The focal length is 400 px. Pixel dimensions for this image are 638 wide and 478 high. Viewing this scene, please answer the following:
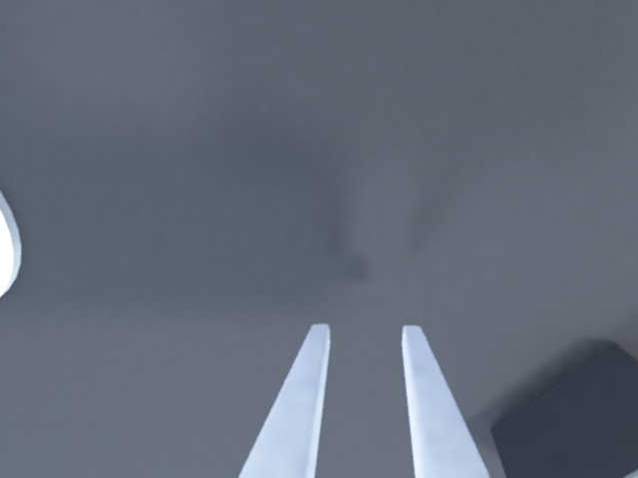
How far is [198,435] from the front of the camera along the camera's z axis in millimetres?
202

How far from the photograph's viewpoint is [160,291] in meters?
0.163

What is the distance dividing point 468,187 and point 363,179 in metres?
0.036

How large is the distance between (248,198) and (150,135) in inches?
1.43

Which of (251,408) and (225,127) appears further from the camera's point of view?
(251,408)

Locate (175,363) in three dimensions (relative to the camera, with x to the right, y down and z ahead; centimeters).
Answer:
(-6.2, 5.4, 18.1)

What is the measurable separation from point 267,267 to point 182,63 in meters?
0.073

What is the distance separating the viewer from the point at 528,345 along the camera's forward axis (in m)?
0.161

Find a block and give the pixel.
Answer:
(612, 428)

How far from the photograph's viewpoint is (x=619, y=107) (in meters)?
0.117

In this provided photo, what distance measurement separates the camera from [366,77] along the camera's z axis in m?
0.120

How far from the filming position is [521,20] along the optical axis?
10.9 cm

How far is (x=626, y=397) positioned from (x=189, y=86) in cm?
18.8

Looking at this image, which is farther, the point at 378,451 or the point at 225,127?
the point at 378,451

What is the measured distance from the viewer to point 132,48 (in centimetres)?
12.3

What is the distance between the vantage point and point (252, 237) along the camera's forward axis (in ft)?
0.487

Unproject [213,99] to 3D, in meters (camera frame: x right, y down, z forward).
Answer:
(-0.032, -0.043, 0.127)

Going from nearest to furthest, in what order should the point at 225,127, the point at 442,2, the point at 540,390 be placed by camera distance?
the point at 442,2
the point at 225,127
the point at 540,390
